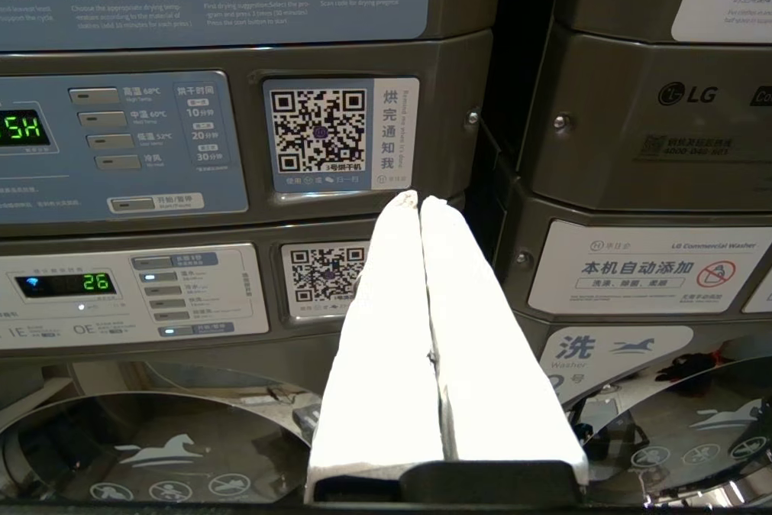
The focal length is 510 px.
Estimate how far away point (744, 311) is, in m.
0.481
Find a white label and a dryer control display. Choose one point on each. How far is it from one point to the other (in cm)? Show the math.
White label: pixel (615, 269), depth ≈ 44.1 cm
Dryer control display: pixel (69, 299), depth ≈ 40.8 cm
Gap across the image ≈ 46.1 cm
Depth gap = 44.1 − 40.8 = 3.3 cm
Total distance = √(gap across the image² + depth gap²) = √(46.1² + 3.3²) = 46.2 cm
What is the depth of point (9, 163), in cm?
32.4
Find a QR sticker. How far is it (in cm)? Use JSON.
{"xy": [323, 265], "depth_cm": 41.7}
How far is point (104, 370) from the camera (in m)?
0.489
